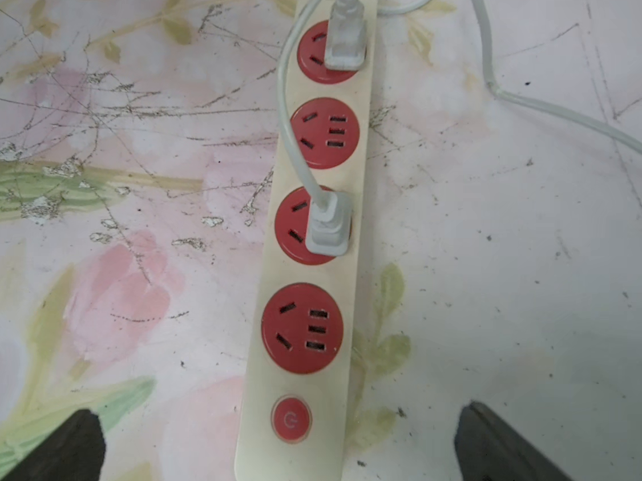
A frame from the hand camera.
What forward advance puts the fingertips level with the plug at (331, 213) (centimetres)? About 7.8 centimetres
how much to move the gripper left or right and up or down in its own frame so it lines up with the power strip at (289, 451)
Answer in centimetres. Right by 0.6 centimetres, down by 7.0 centimetres
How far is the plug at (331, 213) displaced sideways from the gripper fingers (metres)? Right by 0.022 metres
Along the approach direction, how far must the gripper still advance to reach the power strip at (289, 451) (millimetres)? About 39 millimetres
